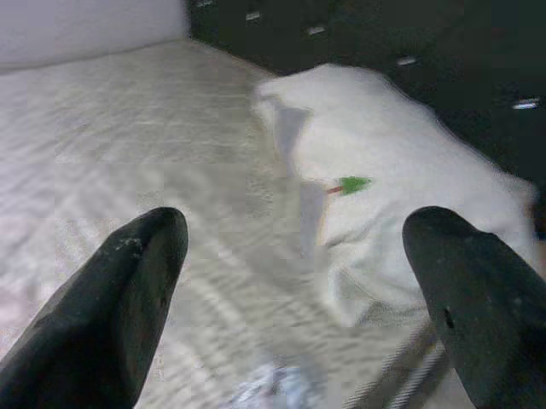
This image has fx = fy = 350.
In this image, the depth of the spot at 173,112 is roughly 91 cm.
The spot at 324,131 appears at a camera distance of 58 cm.
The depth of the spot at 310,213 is 52 cm.
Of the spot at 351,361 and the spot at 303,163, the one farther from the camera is the spot at 303,163.
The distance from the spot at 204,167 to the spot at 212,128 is 17 cm.
